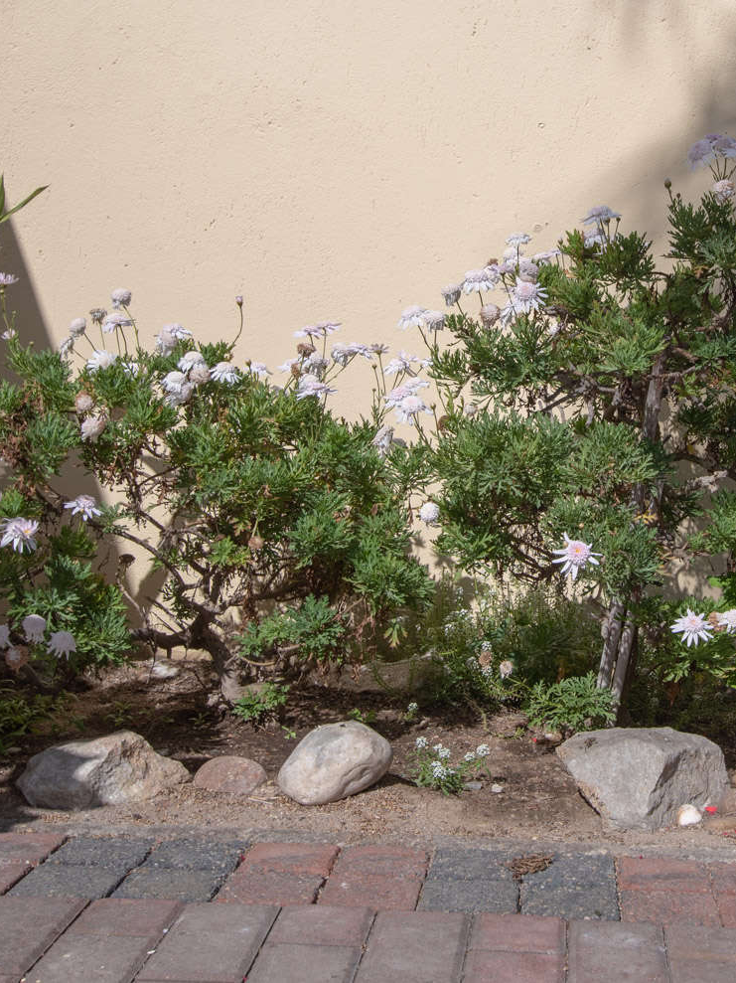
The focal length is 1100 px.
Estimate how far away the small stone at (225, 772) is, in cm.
329.5
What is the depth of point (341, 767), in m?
3.205
